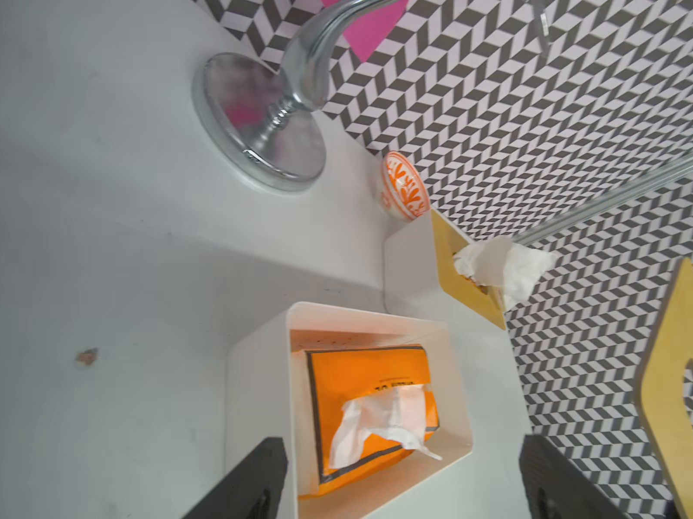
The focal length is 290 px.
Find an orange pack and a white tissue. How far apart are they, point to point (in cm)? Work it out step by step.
Orange pack: pixel (346, 373), depth ≈ 24.8 cm
White tissue: pixel (502, 264), depth ≈ 40.0 cm
Gap across the image ≈ 21.3 cm
Depth gap = 40.0 - 24.8 = 15.2 cm
Straight-line distance = sqrt(gap across the image^2 + depth gap^2) = sqrt(21.3^2 + 15.2^2) = 26.2 cm
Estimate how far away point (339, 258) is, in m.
0.392
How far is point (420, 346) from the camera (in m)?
0.343
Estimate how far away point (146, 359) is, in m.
0.202
